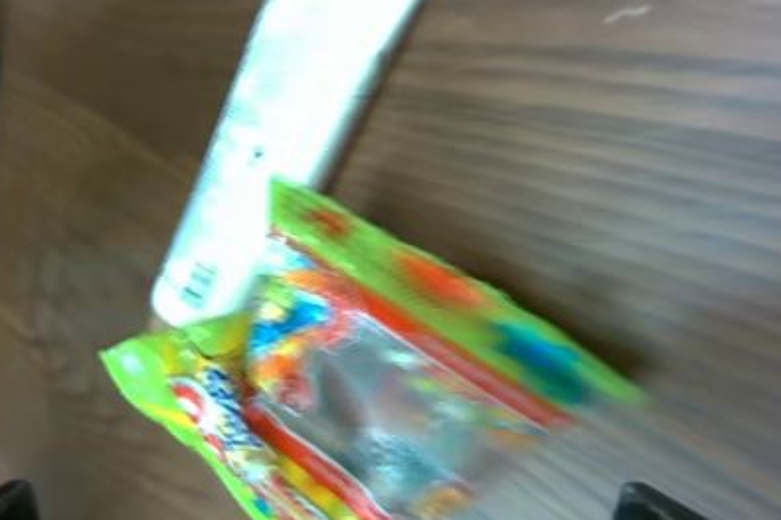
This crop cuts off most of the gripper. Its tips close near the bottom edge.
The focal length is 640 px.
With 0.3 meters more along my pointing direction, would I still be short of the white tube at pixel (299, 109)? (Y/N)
N

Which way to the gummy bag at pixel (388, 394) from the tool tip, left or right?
right

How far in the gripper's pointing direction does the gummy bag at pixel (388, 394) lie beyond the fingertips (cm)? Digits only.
11.7

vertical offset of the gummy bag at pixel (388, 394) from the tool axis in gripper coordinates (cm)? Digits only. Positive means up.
-5.9

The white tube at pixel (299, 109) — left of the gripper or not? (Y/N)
Y

